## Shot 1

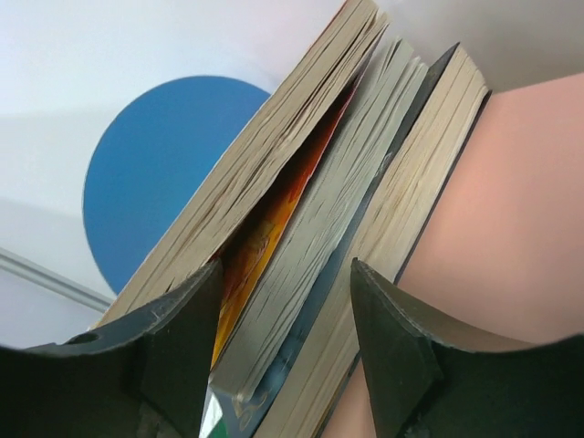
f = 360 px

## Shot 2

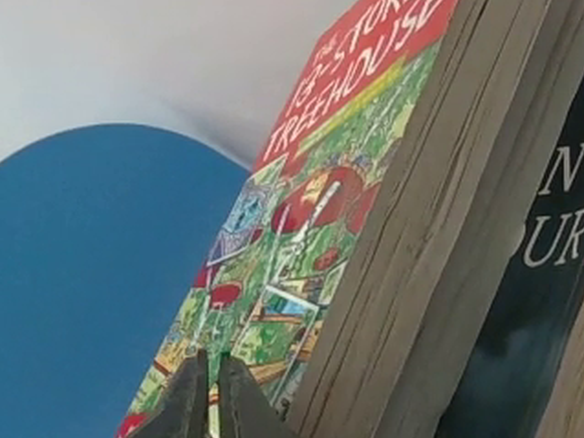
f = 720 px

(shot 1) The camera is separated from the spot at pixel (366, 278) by 12.0 cm.
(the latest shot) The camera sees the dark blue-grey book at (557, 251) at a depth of 15.9 cm.
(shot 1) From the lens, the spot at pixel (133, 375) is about 6.5 cm away.
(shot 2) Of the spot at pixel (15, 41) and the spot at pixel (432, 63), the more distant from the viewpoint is the spot at pixel (15, 41).
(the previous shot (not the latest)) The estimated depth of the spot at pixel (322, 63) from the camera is 16.6 cm.
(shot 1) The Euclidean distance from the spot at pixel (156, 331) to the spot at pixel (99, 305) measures 86.9 cm.
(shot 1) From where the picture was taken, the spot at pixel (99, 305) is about 82.3 cm away.
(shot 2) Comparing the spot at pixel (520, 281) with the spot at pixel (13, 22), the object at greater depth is the spot at pixel (13, 22).
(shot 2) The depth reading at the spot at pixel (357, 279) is 15.2 cm.
